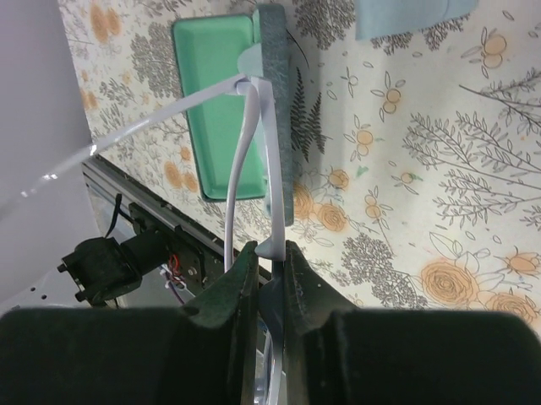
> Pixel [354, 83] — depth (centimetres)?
23.7
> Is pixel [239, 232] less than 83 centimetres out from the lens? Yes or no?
yes
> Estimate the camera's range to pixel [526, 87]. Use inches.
6.9
